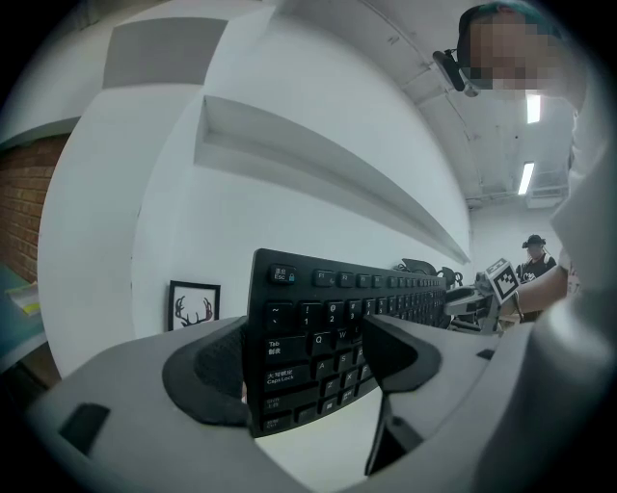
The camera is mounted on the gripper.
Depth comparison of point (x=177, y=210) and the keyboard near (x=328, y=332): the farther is point (x=177, y=210).
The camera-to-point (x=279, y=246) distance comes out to 504 millimeters.
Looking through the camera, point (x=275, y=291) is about 90 millimeters away.
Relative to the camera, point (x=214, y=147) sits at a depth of 395 millimeters.
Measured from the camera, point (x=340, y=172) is 612 millimeters away.
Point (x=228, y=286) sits 416 millimeters from the camera.
